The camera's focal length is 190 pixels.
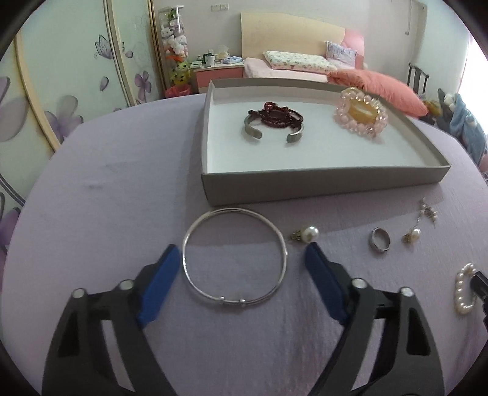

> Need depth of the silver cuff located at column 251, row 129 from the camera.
~18.9 centimetres
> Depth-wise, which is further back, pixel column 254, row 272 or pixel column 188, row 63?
pixel column 188, row 63
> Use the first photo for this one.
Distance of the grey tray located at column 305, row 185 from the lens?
~13.2 centimetres
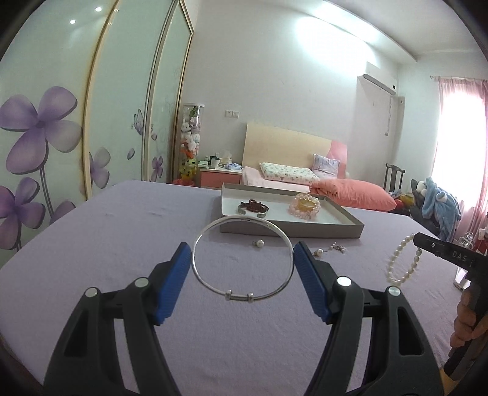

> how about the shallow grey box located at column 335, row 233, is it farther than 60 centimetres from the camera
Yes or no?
no
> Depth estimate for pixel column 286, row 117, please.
~224.2 centimetres
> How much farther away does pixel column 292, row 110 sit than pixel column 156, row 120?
~69.5 centimetres
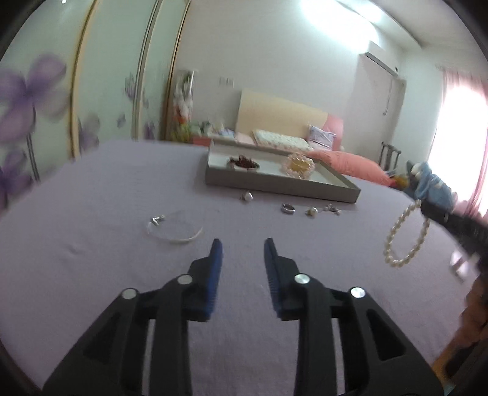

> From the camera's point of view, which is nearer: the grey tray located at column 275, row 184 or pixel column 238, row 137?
the grey tray located at column 275, row 184
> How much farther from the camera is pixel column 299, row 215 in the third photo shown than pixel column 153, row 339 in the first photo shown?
19.9 centimetres
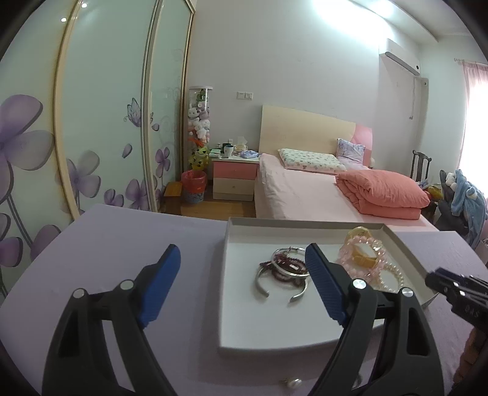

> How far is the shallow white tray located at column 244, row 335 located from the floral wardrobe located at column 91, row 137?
~99.1 centimetres
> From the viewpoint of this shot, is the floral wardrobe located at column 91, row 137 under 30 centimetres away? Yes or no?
no
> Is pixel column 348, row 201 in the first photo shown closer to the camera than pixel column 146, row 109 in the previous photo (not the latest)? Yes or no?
yes
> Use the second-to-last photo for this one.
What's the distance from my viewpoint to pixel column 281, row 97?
~210.7 centimetres
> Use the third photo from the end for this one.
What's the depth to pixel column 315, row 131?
~232.1 centimetres
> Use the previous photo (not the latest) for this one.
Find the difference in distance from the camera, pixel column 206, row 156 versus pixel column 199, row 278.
~36.3 centimetres
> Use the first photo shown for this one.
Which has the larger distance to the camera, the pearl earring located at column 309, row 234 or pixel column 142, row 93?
pixel column 142, row 93
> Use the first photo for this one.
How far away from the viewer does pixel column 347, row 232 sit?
~12.7 centimetres
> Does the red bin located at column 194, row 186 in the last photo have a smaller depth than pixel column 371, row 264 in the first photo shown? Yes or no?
no
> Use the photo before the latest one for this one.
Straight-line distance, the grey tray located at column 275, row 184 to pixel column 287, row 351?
~26.5 centimetres
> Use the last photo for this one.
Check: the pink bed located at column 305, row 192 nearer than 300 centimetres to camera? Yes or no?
yes
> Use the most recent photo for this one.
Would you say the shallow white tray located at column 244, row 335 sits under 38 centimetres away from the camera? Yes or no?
yes
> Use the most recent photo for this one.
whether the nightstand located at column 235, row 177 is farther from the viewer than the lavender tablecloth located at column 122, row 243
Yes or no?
yes
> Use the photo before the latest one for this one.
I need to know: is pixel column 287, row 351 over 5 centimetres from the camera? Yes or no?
yes
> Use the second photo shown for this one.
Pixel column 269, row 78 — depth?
~204.2 centimetres
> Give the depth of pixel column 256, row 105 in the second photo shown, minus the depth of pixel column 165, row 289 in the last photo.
208.0 centimetres
